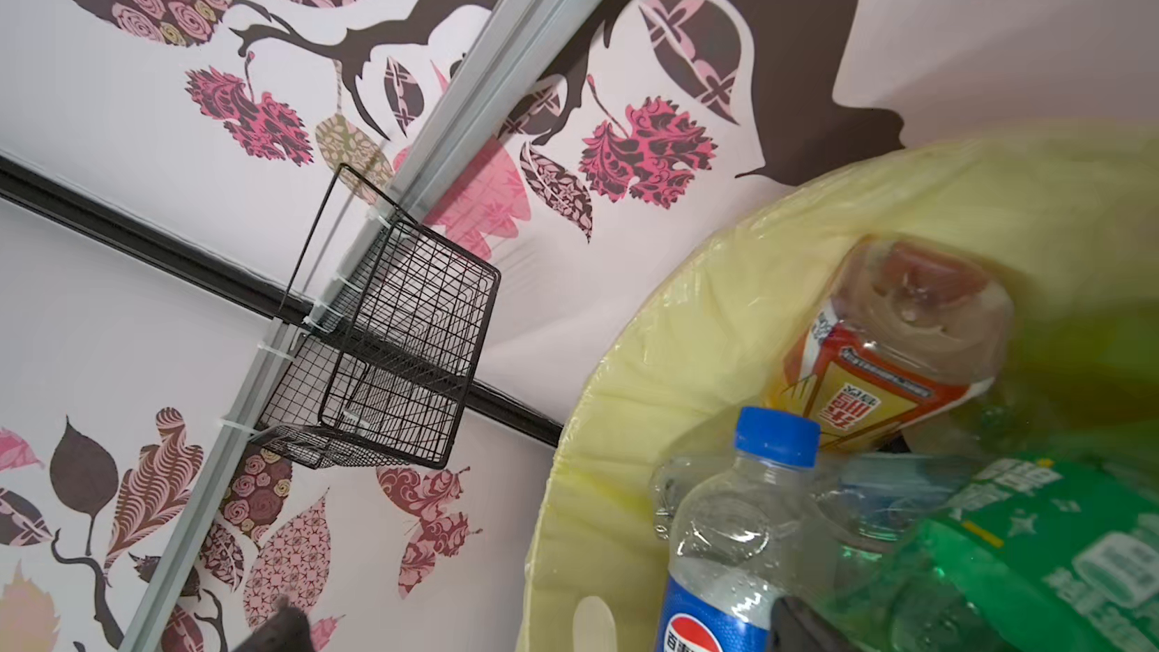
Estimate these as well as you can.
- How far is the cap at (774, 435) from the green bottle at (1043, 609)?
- 8.3 cm
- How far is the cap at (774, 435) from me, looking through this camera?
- 18.6 cm
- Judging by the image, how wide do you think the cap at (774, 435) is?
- 1.9 cm
